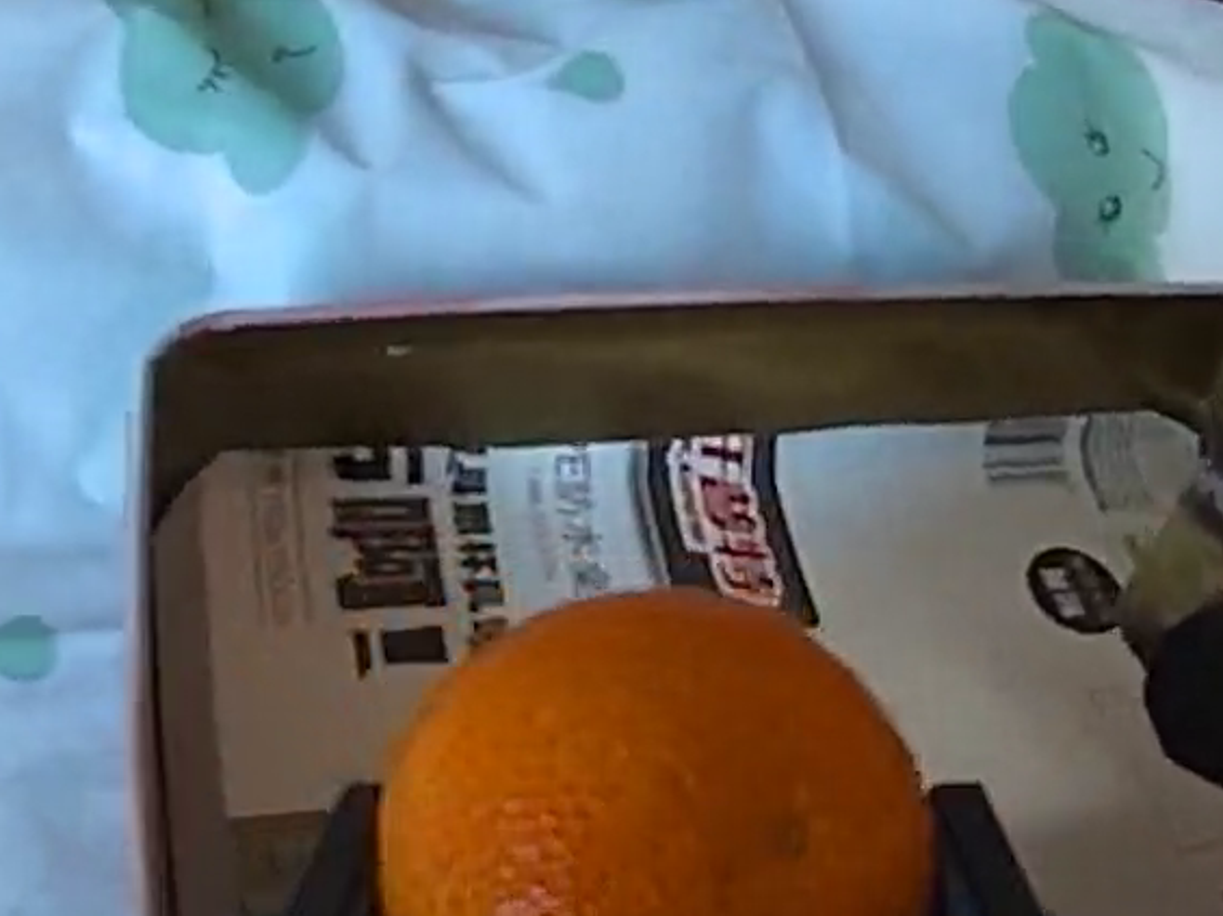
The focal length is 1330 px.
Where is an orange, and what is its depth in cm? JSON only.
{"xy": [656, 865], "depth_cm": 8.9}
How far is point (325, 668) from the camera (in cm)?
18.4
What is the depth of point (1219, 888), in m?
0.18
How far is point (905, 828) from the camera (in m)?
0.10
